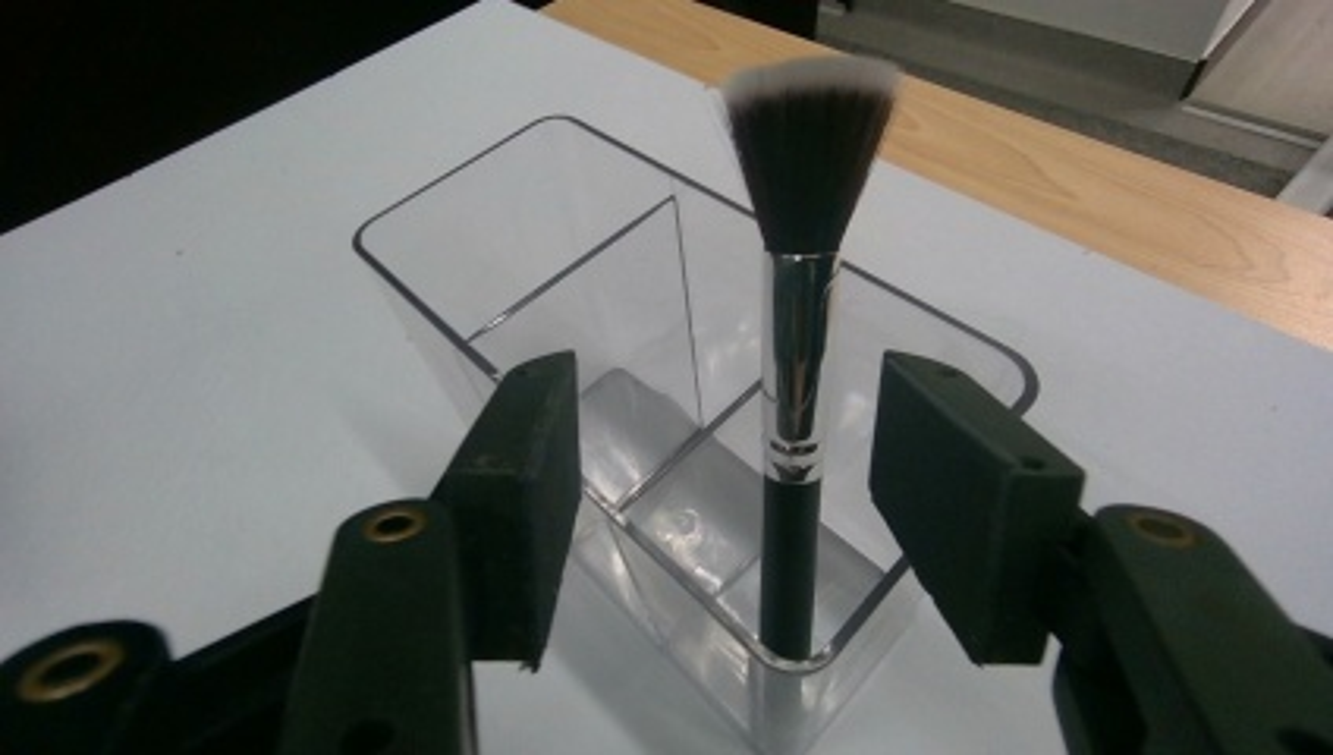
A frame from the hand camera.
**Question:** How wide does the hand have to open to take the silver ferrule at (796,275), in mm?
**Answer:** 10 mm.

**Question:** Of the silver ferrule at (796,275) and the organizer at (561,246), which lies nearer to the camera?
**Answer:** The silver ferrule.

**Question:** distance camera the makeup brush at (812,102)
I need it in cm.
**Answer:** 8.5 cm.

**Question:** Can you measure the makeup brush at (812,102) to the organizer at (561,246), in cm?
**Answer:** 11.6 cm.

